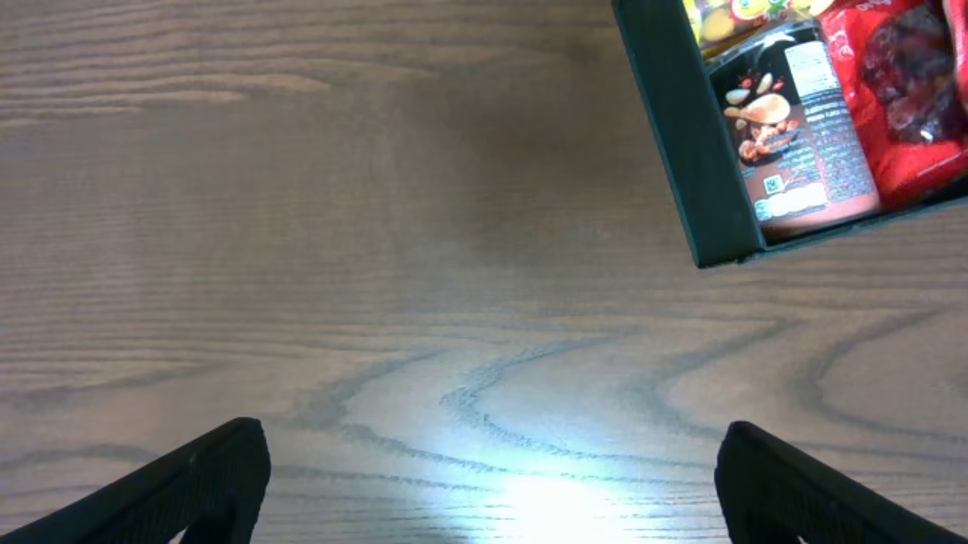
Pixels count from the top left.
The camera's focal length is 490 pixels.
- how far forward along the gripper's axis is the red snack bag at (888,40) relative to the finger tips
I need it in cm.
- That'd be 21cm.
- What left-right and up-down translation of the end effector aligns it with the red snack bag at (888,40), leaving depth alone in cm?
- Approximately 21cm to the right and 7cm up.
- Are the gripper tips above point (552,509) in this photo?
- Yes.
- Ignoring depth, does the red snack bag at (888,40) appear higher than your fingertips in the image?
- Yes.
